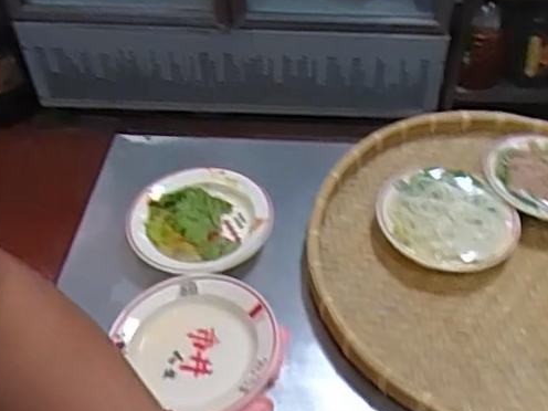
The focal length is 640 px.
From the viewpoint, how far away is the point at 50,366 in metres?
0.35

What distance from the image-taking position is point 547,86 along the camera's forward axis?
56.56 inches

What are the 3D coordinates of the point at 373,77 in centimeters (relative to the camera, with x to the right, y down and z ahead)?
(21.6, -27.6, 135.4)

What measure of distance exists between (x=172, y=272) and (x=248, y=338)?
3.85 inches

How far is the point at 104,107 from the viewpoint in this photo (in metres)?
1.41

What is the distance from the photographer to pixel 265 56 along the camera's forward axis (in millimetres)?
1282

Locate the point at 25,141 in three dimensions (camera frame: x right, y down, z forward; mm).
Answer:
(-512, -134, 1374)

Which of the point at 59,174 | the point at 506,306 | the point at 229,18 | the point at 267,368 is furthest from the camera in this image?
the point at 59,174

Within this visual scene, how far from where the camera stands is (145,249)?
2.069 feet

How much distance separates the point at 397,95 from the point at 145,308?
0.95 m

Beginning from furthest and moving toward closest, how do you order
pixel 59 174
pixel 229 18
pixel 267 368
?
pixel 59 174
pixel 229 18
pixel 267 368

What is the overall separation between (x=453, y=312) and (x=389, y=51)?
0.79 m

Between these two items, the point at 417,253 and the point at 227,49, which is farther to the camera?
the point at 227,49

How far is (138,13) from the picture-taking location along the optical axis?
116.7 centimetres

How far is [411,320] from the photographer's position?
0.62 meters

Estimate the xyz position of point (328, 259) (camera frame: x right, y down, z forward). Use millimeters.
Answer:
(56, 54, 653)

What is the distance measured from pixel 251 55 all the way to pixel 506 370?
868 millimetres

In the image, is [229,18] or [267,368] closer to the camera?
[267,368]

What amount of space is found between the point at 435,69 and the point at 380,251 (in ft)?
2.54

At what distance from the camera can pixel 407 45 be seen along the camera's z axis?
1.26 metres

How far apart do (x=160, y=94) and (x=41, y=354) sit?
108.2 cm

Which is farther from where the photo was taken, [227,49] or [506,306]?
[227,49]

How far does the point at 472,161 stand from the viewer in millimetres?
736
